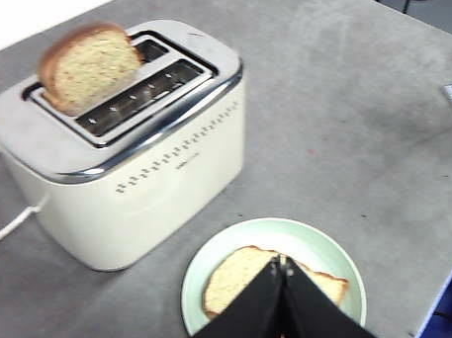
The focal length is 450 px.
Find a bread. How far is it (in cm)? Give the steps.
Location: (94, 61)
Endpoints: (45, 91), (129, 40)
Span in the image = √((129 − 45)² + (91 − 40)²) = 98 px
True span ≈ 9.8 cm
Distance = focal length × true span ÷ span in the image = 450 × 9.8 ÷ 98 = 45.0 cm
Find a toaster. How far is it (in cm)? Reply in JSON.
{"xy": [117, 175], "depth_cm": 40.1}
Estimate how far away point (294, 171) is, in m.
0.64
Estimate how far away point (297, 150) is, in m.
0.67
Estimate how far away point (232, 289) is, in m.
0.50
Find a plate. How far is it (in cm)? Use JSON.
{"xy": [295, 239], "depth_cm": 56.3}
